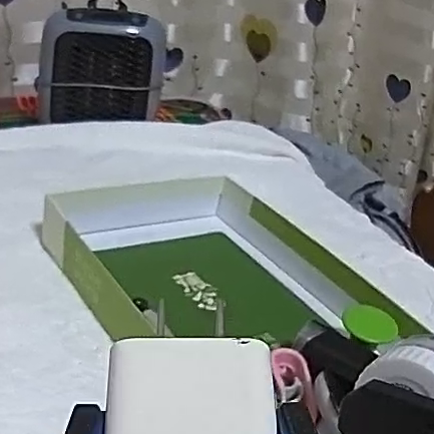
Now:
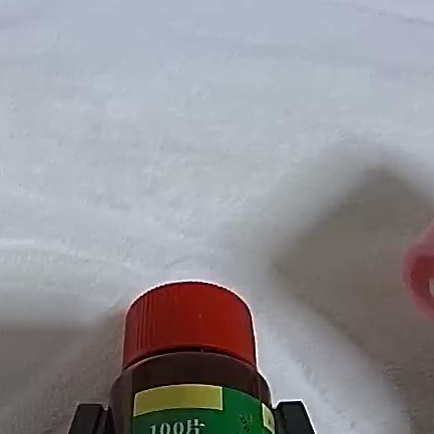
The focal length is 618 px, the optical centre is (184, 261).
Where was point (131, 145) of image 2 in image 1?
out of view
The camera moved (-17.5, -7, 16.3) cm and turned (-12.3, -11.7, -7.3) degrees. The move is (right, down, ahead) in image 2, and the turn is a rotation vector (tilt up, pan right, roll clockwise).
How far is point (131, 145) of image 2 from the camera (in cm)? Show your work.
Same point in image 1: out of view, so can't triangulate
Estimated depth ≈ 21.0 cm
